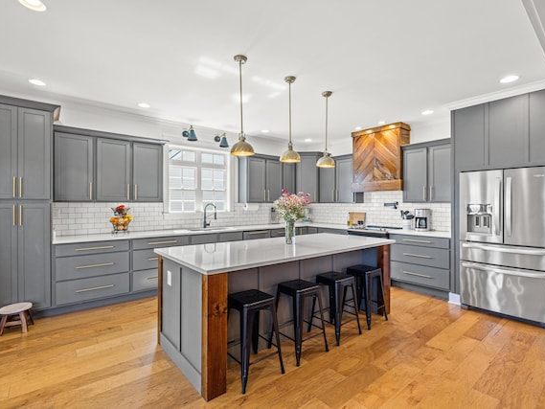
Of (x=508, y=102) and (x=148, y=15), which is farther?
(x=508, y=102)

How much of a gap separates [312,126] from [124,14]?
144 inches

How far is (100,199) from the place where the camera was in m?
4.14

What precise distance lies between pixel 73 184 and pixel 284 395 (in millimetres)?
3651

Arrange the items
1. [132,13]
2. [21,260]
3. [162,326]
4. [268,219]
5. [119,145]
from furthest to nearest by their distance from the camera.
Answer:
[268,219] → [119,145] → [21,260] → [162,326] → [132,13]

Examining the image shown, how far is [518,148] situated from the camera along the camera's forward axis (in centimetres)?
347

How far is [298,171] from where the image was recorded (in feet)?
21.5

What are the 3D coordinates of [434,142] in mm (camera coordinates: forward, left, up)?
(4586, -2489, 956)

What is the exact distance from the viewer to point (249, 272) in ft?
8.71

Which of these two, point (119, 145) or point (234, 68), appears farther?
point (119, 145)

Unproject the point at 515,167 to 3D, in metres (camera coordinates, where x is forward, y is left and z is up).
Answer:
(3.47, -2.84, 0.43)

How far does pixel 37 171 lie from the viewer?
3.41 meters

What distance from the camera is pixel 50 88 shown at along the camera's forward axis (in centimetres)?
358

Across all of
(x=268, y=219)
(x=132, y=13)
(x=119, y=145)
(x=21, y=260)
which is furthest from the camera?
(x=268, y=219)

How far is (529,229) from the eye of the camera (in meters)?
3.34

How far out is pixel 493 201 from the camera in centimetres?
359

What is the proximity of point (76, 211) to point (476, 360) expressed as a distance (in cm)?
495

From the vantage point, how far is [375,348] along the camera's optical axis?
9.21 ft

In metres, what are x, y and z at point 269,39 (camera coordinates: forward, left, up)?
(2.49, 0.02, 1.37)

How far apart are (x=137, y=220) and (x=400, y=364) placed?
4.03 m

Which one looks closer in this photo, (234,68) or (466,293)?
(234,68)

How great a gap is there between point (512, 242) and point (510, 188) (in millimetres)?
633

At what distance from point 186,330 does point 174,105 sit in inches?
121
